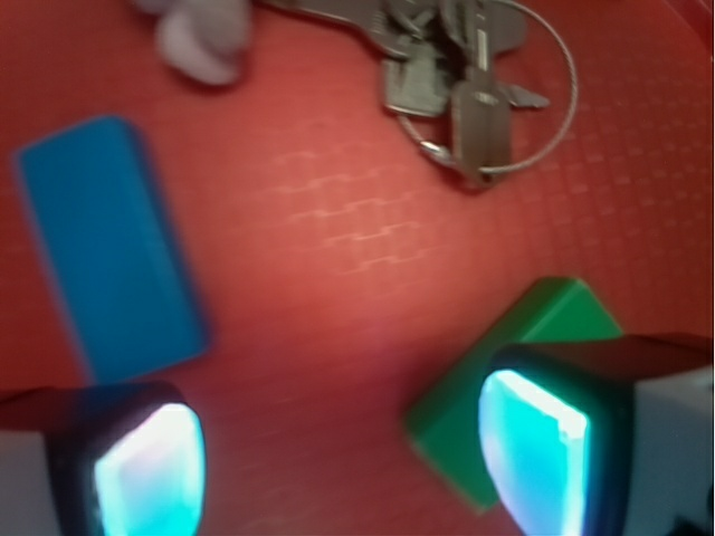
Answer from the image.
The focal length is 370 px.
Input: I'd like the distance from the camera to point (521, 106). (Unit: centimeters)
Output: I'd say 10.3 centimetres.
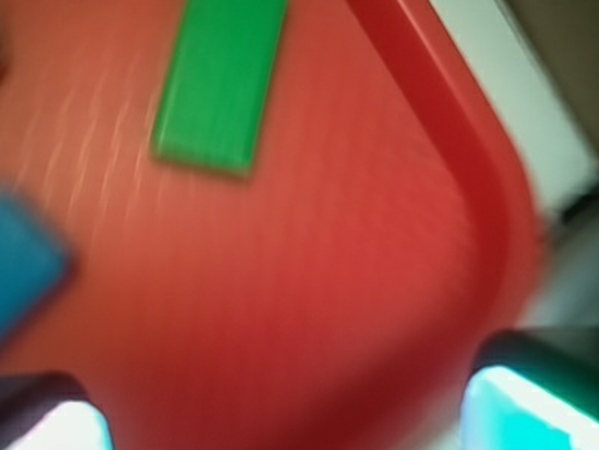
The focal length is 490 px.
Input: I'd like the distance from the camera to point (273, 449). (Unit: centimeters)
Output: I'd say 15.6 centimetres.
